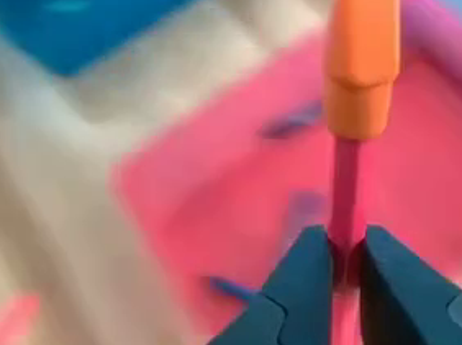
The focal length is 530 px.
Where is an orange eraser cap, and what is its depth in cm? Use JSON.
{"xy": [362, 54], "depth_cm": 7.9}
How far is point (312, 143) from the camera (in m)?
0.413
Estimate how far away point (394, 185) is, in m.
0.388
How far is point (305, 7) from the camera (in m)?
0.478
